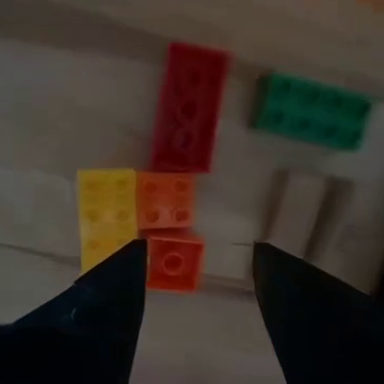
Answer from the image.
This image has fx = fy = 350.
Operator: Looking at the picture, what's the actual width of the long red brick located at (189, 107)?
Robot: 3.2 cm
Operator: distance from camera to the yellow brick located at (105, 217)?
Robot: 19.0 cm
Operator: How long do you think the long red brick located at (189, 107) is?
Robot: 6.6 cm
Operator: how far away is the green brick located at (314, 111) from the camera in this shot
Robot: 19.4 cm
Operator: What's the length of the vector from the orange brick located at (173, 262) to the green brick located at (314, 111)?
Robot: 11.7 cm
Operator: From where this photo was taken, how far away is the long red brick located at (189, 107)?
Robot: 18.3 cm
